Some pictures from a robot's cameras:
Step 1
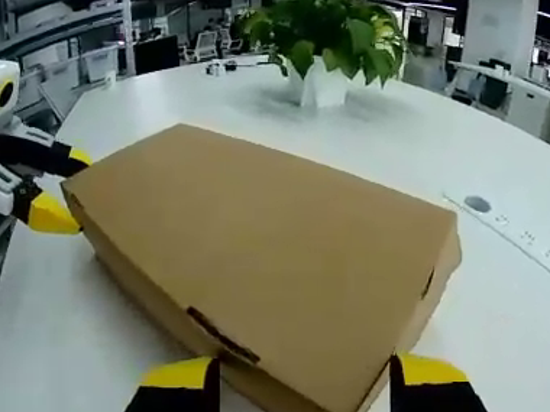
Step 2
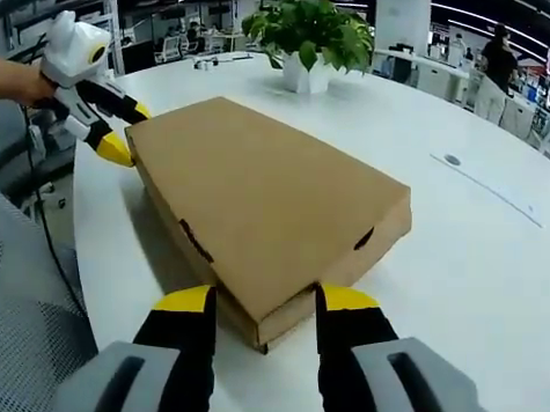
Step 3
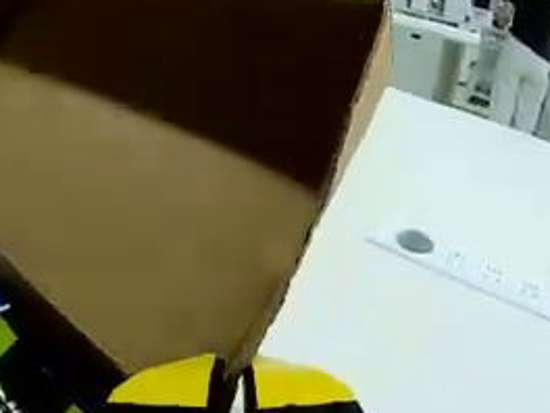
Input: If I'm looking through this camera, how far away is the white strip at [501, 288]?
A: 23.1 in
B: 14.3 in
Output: B
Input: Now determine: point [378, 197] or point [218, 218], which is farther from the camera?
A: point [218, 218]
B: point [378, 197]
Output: B
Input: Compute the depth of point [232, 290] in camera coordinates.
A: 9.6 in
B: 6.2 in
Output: B
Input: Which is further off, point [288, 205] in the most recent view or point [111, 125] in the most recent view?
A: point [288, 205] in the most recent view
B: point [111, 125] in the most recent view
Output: B
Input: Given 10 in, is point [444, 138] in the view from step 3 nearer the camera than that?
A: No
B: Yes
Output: A
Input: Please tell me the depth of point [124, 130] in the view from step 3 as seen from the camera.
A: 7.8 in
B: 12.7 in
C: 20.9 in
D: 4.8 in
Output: A
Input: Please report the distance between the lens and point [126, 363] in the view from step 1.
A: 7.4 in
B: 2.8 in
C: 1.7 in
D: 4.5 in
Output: A
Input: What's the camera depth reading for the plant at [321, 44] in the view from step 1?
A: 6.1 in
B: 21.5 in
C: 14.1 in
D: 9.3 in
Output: B
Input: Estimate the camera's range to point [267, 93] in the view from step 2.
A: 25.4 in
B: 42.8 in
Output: A
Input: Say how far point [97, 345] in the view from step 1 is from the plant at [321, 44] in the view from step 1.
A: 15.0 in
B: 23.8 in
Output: B
